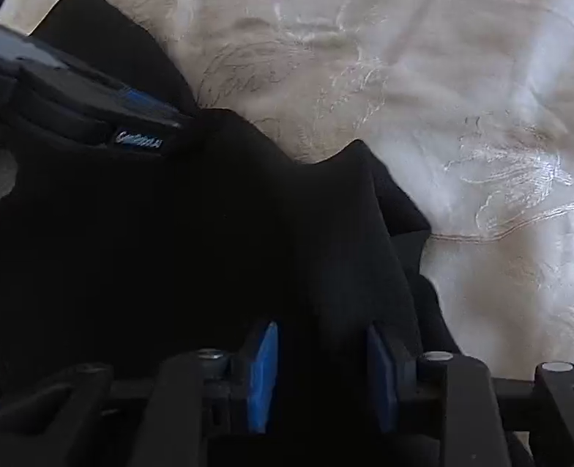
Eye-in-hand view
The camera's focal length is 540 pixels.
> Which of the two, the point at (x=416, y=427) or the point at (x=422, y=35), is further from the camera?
The point at (x=422, y=35)
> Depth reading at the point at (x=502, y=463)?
Approximately 6.1cm
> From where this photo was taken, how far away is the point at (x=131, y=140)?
Approximately 20.0cm
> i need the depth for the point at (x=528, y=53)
Approximately 21.4cm
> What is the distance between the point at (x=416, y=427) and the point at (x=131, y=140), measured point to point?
Approximately 15.3cm
